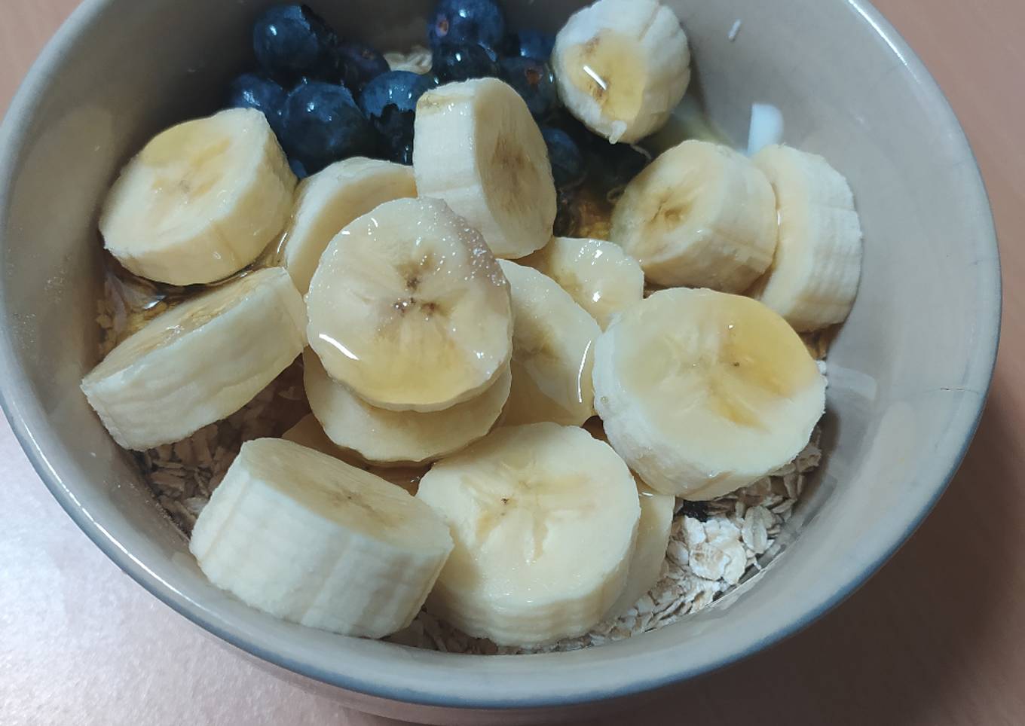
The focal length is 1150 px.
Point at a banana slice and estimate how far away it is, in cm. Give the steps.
Pixel: (320, 541)
Opposite edges: (207, 506), (435, 578)
Span in the image = √((435 - 207)² + (578 - 506)²) = 239 px
Real span ≈ 3.0 cm
Depth = focal length · real span / span in the image = 1150 · 3.0 / 239 = 14.4 cm
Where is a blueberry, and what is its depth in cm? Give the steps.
Pixel: (325, 126)
Opposite edges: (285, 102), (372, 153)
Span in the image = √((372 - 285)² + (153 - 102)²) = 101 px
Real span ≈ 1.6 cm
Depth = focal length · real span / span in the image = 1150 · 1.6 / 101 = 18.2 cm
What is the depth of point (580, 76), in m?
0.19
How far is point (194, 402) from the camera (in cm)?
15.5
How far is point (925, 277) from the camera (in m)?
0.17
